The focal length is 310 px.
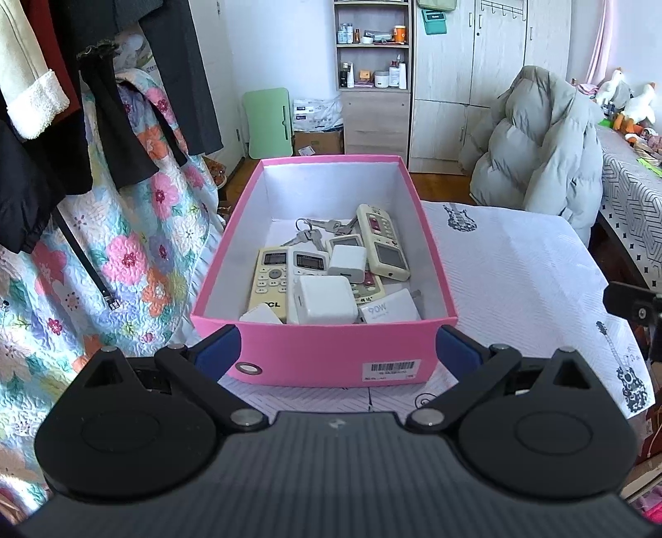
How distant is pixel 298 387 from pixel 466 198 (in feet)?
6.199

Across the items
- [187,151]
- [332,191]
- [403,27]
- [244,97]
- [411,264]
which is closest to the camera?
[411,264]

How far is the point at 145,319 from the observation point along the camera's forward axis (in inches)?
32.29

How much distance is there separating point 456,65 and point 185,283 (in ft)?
6.299

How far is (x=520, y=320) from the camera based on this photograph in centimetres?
32.1

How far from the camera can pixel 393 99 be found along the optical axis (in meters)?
1.789

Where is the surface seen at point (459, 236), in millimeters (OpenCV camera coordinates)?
(192, -31, 448)

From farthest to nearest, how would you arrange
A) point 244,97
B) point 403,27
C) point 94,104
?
point 244,97
point 403,27
point 94,104

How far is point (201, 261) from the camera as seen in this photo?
1.139m

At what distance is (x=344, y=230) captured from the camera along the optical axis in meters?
0.453

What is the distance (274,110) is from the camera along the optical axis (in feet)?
7.232

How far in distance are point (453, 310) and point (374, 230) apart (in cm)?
21.4

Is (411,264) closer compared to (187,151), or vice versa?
(411,264)

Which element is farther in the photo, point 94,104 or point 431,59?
point 431,59

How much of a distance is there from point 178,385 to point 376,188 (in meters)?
0.413

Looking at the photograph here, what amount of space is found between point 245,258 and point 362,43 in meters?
1.890

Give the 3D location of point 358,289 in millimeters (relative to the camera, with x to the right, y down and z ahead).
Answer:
(28, 38, 352)

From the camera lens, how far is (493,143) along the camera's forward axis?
1.000 metres

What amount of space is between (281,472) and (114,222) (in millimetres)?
847

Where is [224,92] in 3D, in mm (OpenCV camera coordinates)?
(-814, -1217, 1958)

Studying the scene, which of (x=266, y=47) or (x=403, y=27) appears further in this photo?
(x=266, y=47)

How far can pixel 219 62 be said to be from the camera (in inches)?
70.95

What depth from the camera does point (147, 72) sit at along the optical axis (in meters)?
0.755
